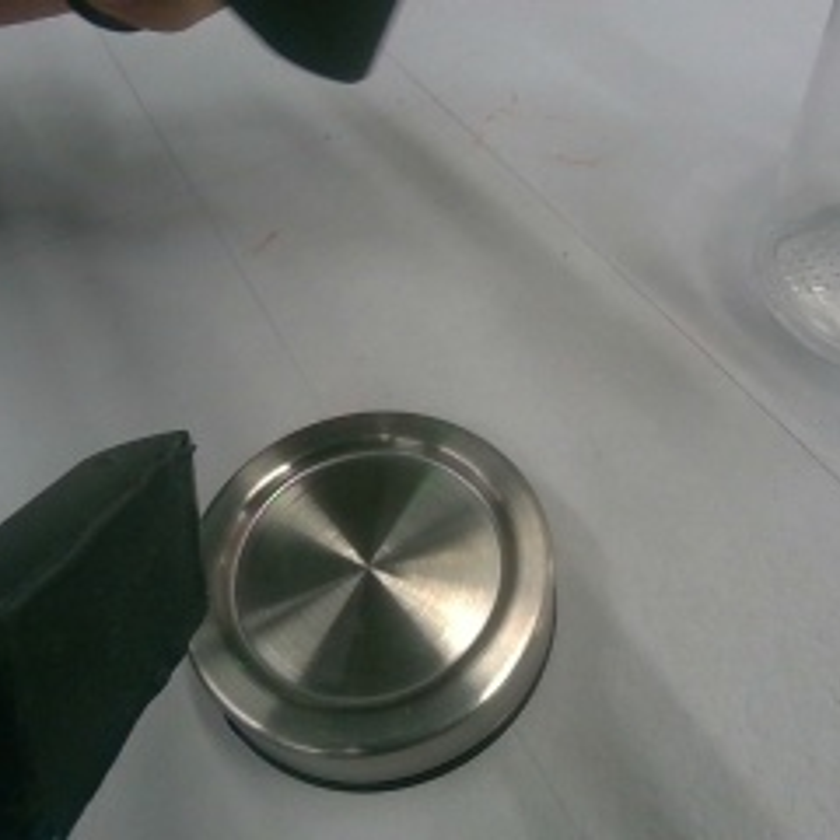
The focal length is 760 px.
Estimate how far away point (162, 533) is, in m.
0.08
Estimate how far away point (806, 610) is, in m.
0.15
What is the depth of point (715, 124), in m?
0.26
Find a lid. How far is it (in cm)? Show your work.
Location: (376, 589)
Opposite edges: (374, 414), (374, 785)
Apparent size = 785 - 414 = 371 px
Actual size: about 7.2 cm
Depth = focal length * actual size / apparent size = 760 * 7.2 / 371 = 14.7 cm
